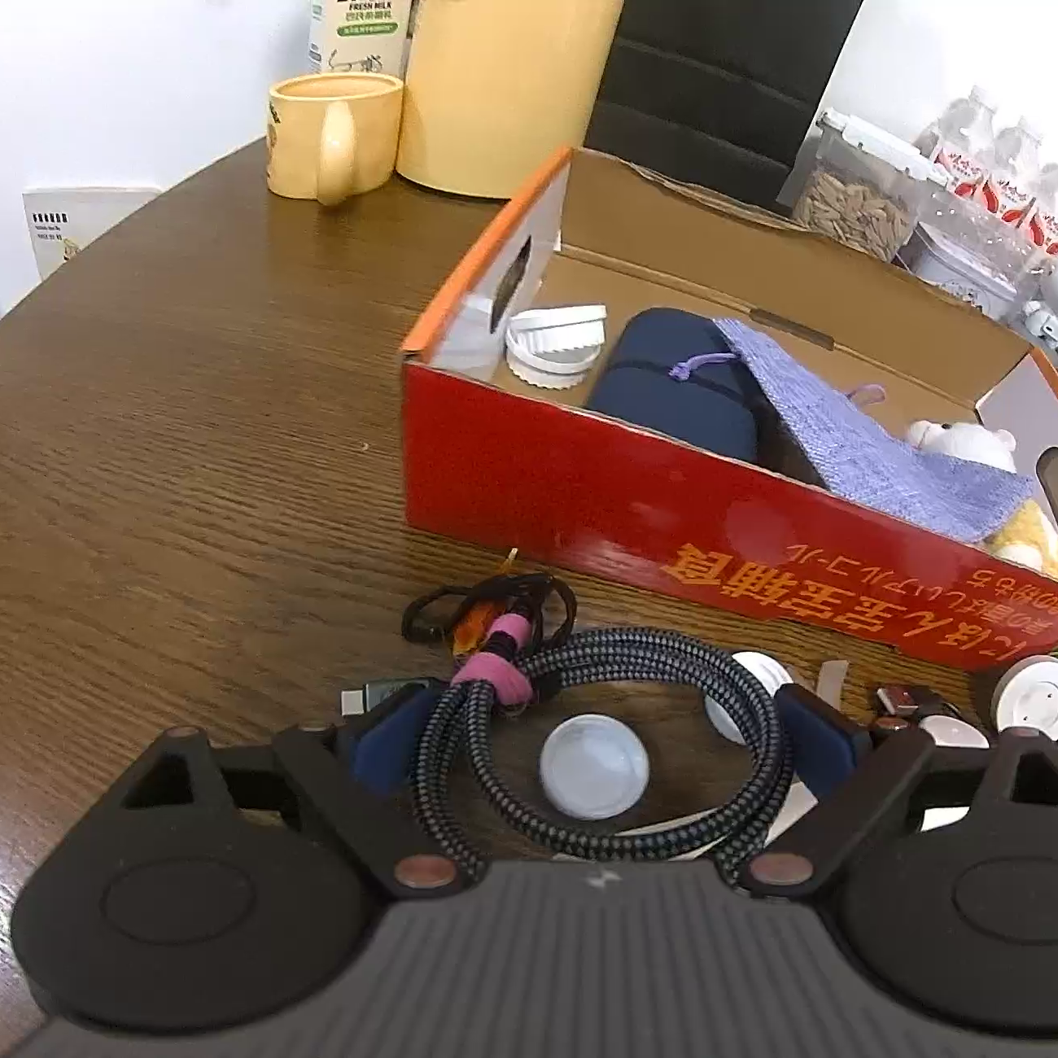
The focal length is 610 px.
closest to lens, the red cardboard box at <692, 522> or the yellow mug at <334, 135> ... red cardboard box
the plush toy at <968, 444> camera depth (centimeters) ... 24
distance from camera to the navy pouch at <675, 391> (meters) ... 0.23
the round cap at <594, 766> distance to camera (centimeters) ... 16
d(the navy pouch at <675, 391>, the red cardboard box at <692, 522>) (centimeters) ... 8
